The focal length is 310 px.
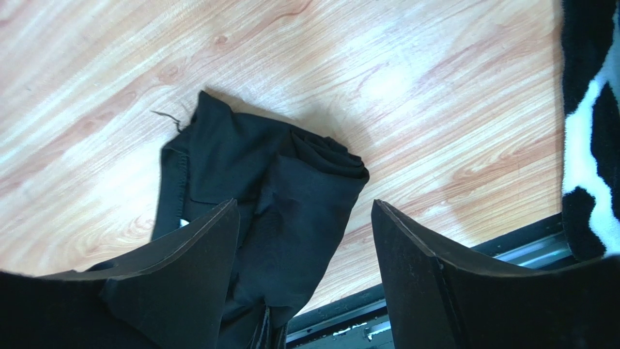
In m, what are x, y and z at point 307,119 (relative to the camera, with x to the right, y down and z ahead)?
(0.001, -0.043, 0.248)

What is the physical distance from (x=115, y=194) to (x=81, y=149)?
48mm

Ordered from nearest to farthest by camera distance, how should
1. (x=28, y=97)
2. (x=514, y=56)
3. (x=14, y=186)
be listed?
1. (x=514, y=56)
2. (x=28, y=97)
3. (x=14, y=186)

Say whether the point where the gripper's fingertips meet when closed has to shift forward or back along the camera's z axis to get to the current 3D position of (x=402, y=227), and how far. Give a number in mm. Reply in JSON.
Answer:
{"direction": "back", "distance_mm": 44}

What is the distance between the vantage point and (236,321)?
0.26 m

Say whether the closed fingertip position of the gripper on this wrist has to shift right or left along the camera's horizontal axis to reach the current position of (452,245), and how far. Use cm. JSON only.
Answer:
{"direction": "right", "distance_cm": 4.3}

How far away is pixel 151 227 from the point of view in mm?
298

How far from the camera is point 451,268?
0.227 feet

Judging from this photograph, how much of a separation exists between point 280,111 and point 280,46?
0.158 ft

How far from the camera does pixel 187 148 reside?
25.3 cm

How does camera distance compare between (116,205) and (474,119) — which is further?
(116,205)

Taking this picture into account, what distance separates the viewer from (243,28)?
224 mm

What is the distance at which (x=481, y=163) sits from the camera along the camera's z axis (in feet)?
0.84

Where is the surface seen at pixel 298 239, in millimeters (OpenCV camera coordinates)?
(-6, 50, 237)

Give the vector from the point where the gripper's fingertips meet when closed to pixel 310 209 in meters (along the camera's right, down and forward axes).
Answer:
(0.004, 0.010, 0.085)

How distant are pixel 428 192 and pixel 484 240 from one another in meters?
0.08

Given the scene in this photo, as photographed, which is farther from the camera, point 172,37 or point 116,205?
point 116,205

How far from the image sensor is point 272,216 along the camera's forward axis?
24.7 centimetres

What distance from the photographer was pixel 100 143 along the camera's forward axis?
0.27m

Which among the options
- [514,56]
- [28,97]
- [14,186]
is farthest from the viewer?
[14,186]

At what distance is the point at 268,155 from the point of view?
251mm

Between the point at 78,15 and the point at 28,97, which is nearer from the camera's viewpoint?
the point at 78,15

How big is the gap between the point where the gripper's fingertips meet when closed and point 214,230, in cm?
5.0

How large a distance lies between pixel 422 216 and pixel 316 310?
0.511ft

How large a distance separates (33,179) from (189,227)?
0.27 m

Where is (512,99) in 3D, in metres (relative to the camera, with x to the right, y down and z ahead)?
(0.156, -0.056, 0.234)

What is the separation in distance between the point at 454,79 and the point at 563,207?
0.491 feet
